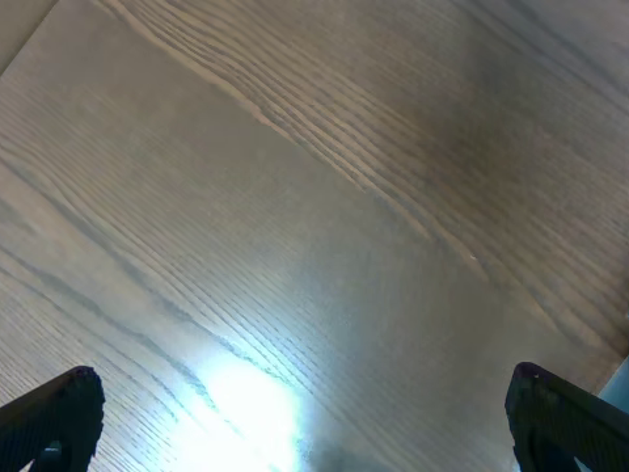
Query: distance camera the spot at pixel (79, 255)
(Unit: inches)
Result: around 16.0 in
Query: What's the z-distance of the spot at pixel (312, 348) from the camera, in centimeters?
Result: around 39.0 cm
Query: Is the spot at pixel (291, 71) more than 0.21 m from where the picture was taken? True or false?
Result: true
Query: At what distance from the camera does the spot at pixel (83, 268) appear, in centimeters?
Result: around 40.5 cm
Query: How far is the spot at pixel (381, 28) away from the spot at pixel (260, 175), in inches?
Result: around 7.3 in
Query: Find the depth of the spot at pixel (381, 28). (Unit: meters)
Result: around 0.412 m
